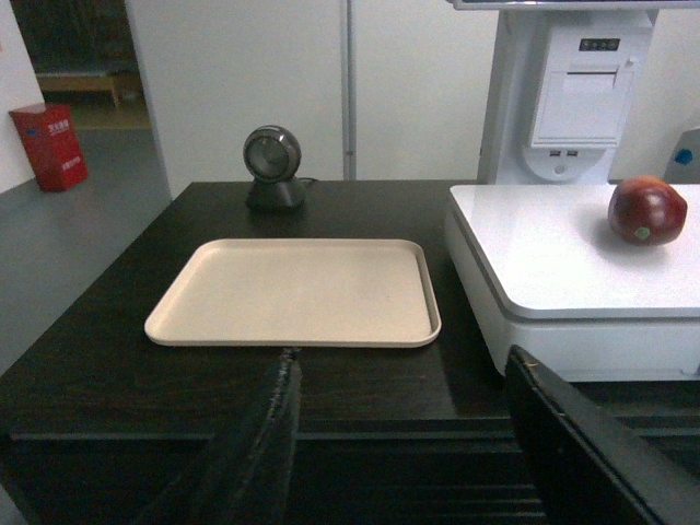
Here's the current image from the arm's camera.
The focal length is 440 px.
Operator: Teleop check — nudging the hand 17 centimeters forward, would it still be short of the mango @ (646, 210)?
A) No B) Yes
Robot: B
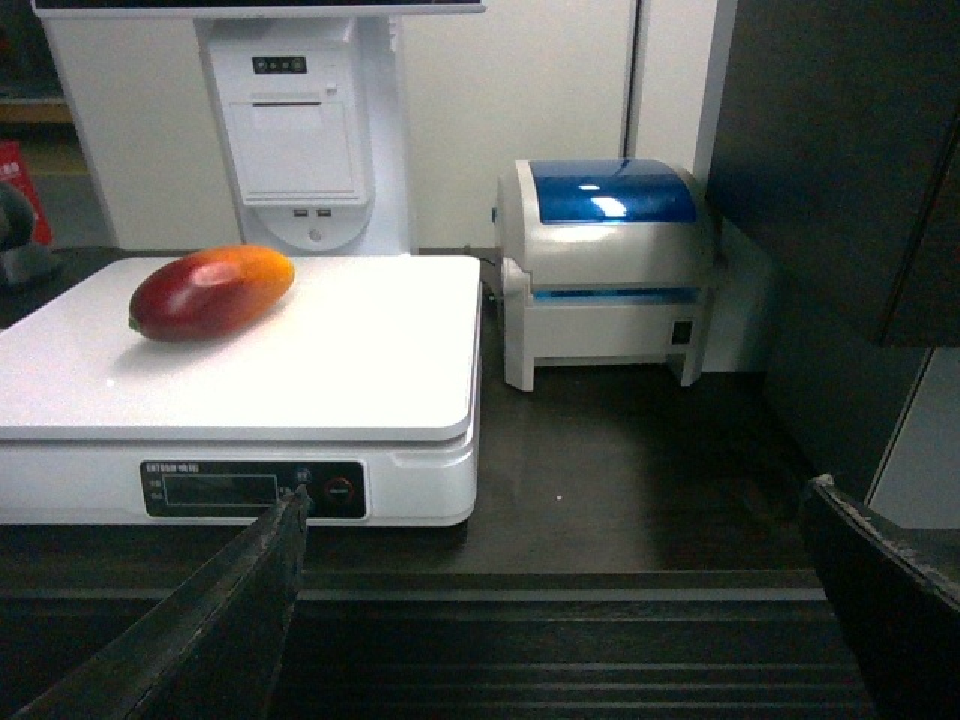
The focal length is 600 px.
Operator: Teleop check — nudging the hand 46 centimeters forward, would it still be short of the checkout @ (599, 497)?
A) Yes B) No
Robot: B
